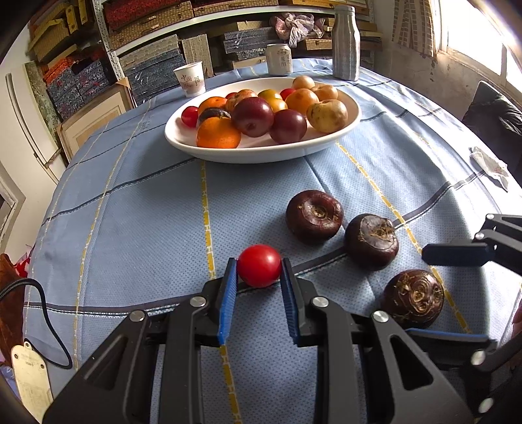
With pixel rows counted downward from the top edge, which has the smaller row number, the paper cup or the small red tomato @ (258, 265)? the paper cup
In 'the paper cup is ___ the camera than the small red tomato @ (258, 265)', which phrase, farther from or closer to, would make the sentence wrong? closer to
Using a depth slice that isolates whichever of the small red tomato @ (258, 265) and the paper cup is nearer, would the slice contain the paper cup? no
